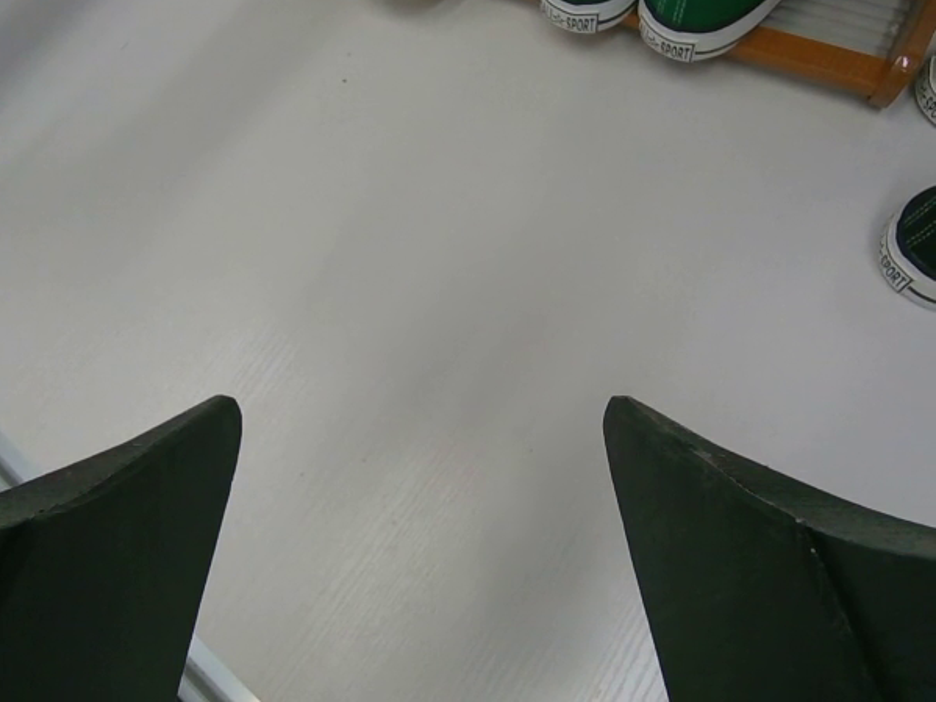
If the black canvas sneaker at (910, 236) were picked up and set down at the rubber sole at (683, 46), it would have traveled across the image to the left.
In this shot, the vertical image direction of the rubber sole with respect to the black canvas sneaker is up.
